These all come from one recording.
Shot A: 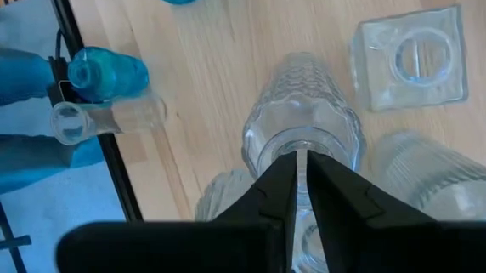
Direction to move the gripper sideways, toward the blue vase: left.
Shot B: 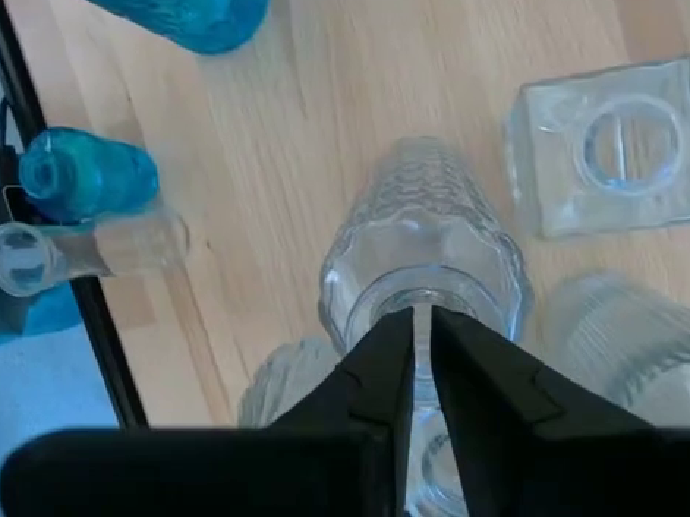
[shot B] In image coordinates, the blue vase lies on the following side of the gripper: left.
